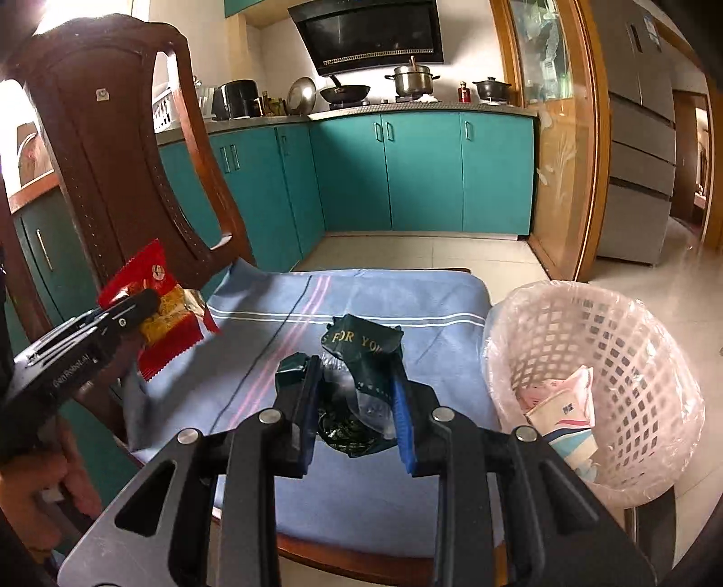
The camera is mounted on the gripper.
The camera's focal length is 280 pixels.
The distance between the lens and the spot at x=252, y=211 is 102.0 cm.
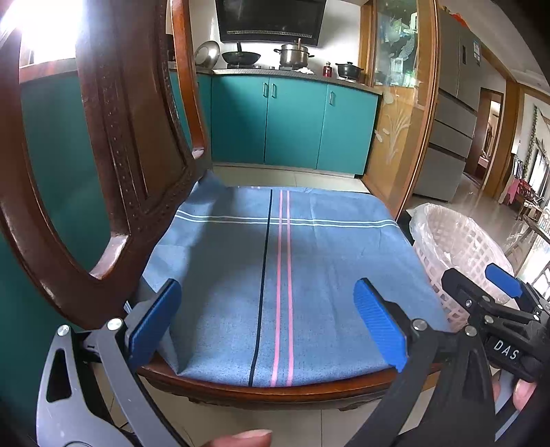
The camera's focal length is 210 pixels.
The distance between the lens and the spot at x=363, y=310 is 9.5 cm.
